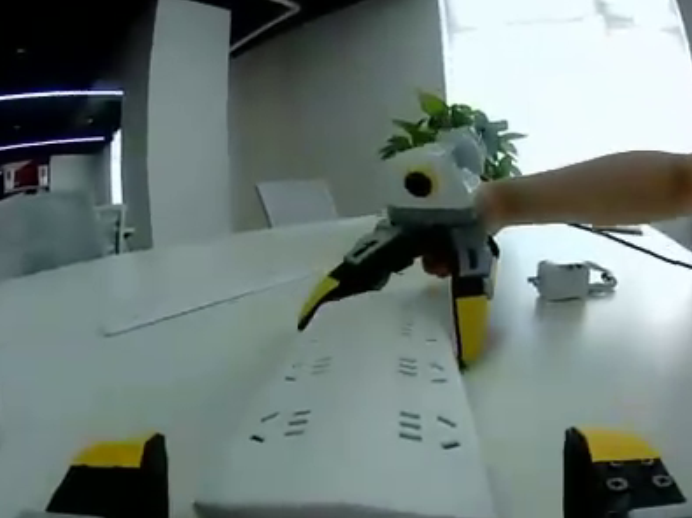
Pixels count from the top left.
Give me the direct distance from the long white power strip near (367, 438) to the small white charger near (563, 282). Measure in centimeters. Don't use digits.
thirty centimetres
distance pixel (384, 471) and pixel (98, 95)
Measure in centimeters. Don't use digits.
five hundred forty-nine centimetres
Say how far pixel (333, 132) is from pixel (370, 177). Measure in centimeters. Don't use digits.
fifty-three centimetres
closest to cam between pixel (384, 471) and the small white charger near (563, 282)?
pixel (384, 471)
